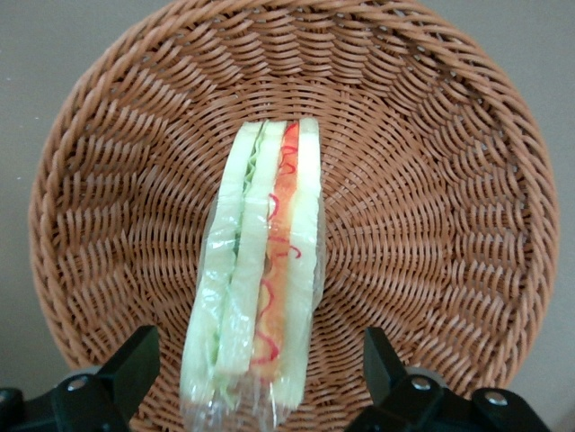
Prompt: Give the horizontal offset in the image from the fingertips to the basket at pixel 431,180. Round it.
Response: right: 10 cm

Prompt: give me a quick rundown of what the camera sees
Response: A round woven basket sits on a plain grey surface with a plastic-wrapped sandwich inside it. The sandwich has pale bread, some green filling and an orange-red filling with red squiggles on it. Two gripper fingers poke in from the bottom corners.

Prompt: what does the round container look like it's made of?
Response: Woven wicker or rattan

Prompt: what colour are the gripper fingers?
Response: The gripper fingers are black.

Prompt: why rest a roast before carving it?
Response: Resting lets the juices settle back into the meat so less runs out when you cut it.

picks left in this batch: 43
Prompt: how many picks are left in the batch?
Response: There are 43 picks left in the batch.

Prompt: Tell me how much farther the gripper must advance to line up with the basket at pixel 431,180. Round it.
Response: about 7 cm

